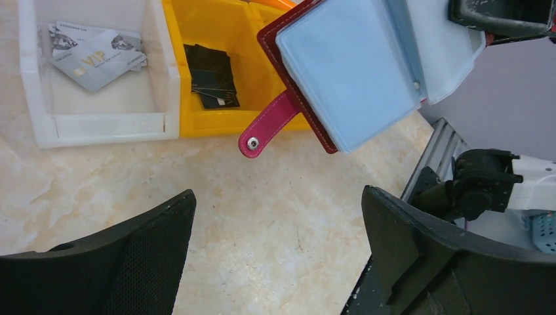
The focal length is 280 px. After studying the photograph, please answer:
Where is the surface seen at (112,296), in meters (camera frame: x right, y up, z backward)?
(-0.045, -0.036, -0.073)

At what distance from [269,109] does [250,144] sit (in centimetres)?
2.8

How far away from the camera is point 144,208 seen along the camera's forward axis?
0.941 feet

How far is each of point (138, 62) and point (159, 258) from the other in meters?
0.326

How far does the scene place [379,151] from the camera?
0.521 m

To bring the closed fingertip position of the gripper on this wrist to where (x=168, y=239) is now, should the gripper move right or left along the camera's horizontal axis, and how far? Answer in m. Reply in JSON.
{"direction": "left", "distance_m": 0.044}

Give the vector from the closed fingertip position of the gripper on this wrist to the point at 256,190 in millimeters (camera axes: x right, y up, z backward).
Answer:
(-34, -22, -210)

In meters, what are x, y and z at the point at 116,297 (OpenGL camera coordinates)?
(-0.044, -0.037, -0.075)

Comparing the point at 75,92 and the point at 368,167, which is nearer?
the point at 75,92

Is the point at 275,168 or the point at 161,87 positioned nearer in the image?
the point at 161,87

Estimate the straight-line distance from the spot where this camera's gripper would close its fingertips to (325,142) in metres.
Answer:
0.074

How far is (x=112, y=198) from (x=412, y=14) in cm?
29.7

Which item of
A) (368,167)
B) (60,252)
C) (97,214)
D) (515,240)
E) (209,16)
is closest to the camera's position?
(60,252)

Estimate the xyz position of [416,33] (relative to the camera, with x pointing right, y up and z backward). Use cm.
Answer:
(8.3, 7.7, -17.5)

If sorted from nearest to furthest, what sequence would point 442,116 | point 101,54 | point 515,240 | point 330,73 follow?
point 330,73
point 101,54
point 515,240
point 442,116

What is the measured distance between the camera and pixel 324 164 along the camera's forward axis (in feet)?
1.439

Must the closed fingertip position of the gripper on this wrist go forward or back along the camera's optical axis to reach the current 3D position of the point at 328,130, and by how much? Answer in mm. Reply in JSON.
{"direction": "forward", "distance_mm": 51}

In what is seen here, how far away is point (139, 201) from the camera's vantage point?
287 millimetres

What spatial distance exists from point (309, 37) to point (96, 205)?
24.7 centimetres

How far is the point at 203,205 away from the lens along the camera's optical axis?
1.045ft

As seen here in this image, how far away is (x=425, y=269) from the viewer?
85 millimetres

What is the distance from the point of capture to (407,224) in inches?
3.87

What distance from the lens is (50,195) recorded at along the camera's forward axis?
25.3 centimetres

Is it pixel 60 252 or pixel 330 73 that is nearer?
pixel 60 252

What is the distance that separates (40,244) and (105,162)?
8.9cm

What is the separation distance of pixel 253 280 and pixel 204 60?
0.300m

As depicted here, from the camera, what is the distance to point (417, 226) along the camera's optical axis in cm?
9.6
